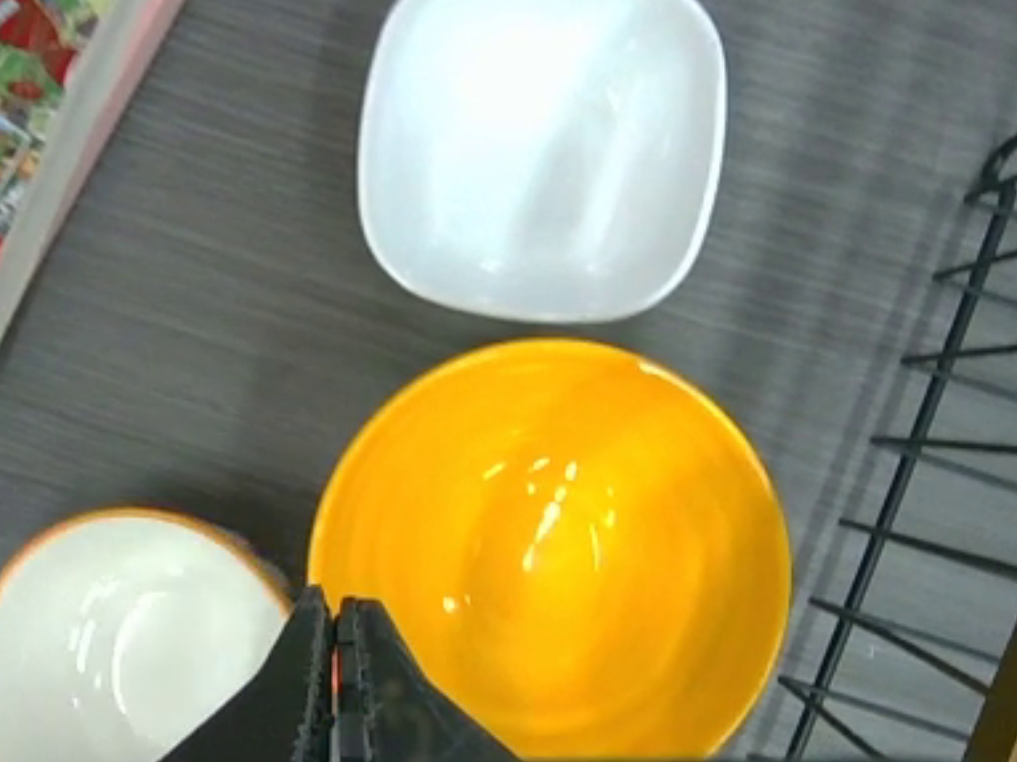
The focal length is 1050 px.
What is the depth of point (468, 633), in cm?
31.0
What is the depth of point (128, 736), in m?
0.349
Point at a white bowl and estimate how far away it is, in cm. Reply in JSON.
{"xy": [543, 96], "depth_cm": 33.0}
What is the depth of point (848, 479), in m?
0.343
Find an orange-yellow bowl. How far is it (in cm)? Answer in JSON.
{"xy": [561, 521], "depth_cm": 31.2}
